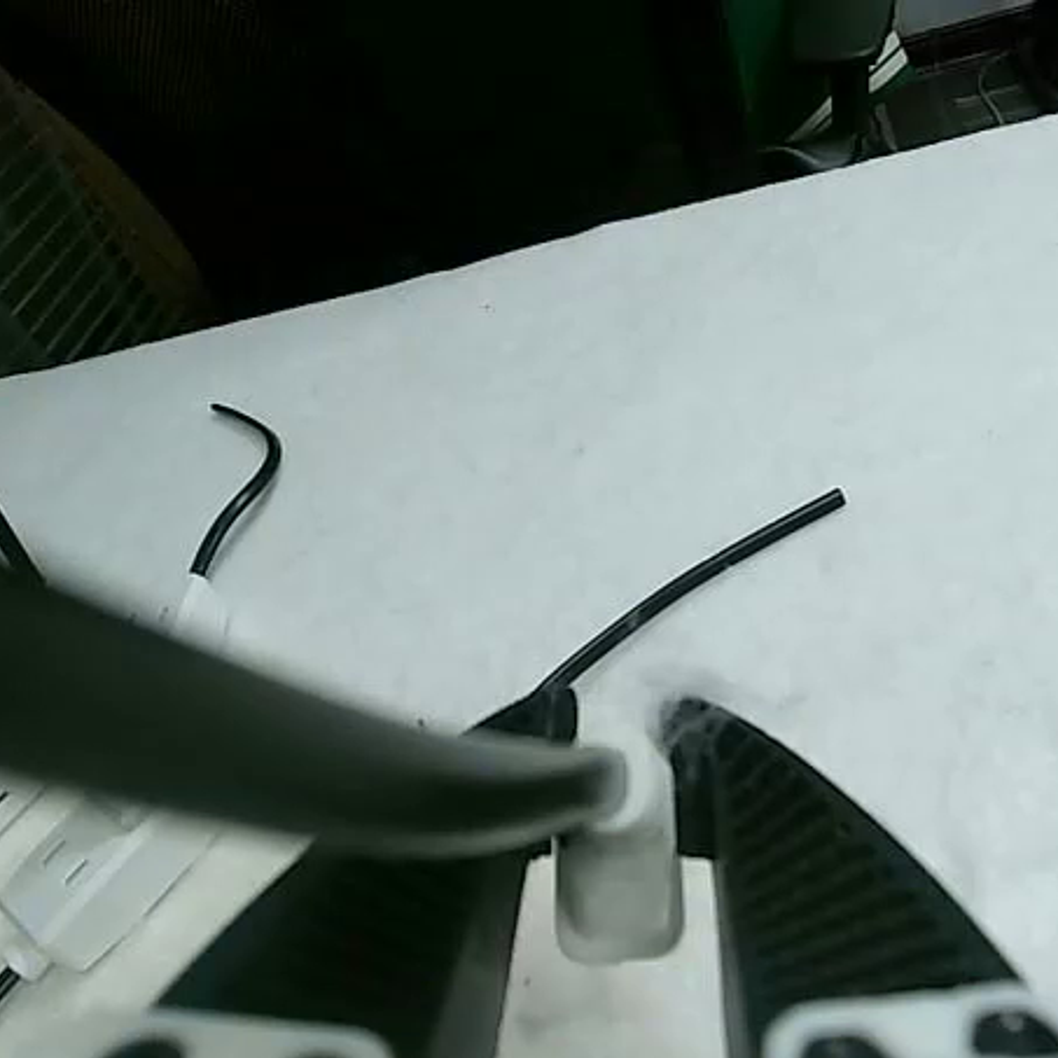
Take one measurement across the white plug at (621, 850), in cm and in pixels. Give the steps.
True size ≈ 1.3 cm
Edge pixels: (557, 850), (676, 850)
Apparent size = 676 - 557 = 119 px
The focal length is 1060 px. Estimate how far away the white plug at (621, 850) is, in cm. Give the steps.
Depth = focal length · true size / apparent size = 1060 · 1.3 / 119 = 11.6 cm
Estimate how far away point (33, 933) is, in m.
0.257
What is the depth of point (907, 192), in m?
0.394
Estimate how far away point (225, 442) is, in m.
0.424
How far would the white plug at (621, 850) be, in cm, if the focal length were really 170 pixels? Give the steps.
Depth = focal length · true size / apparent size = 170 · 1.3 / 119 = 1.9 cm
